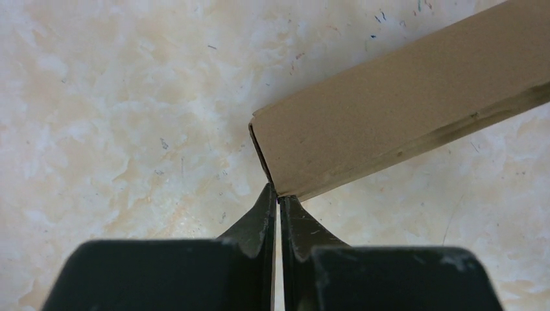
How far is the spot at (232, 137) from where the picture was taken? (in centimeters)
23.9
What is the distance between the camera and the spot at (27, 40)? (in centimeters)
22.9
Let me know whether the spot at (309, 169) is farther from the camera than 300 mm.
no
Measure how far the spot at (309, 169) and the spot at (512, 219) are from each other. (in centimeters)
22.9
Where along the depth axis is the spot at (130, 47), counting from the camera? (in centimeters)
23.0
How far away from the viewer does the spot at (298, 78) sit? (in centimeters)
23.3
